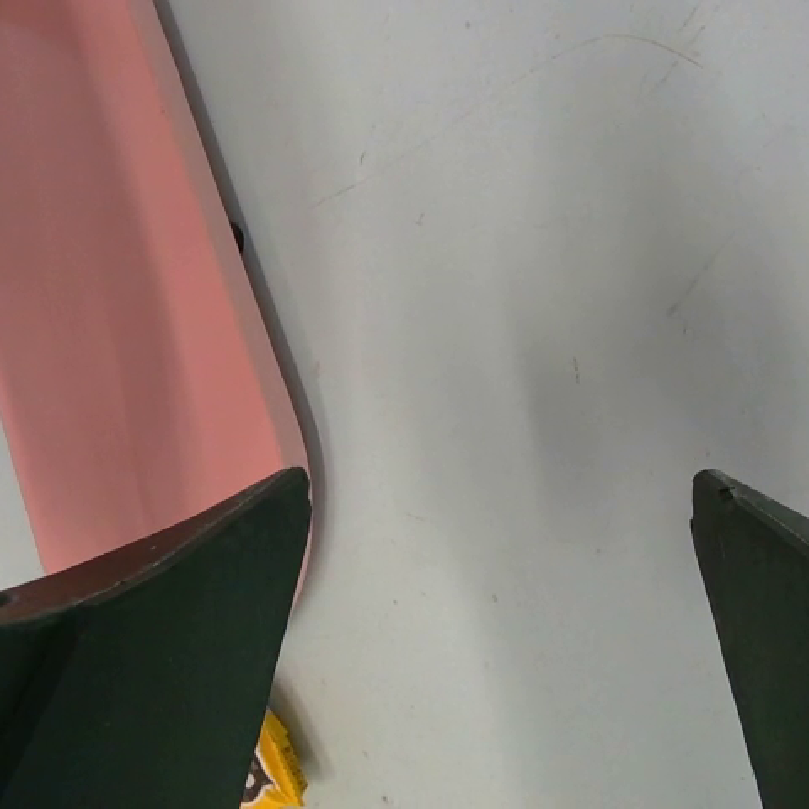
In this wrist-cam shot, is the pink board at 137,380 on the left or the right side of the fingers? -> I'd say left.
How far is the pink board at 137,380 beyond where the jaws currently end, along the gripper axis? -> Approximately 116 mm.
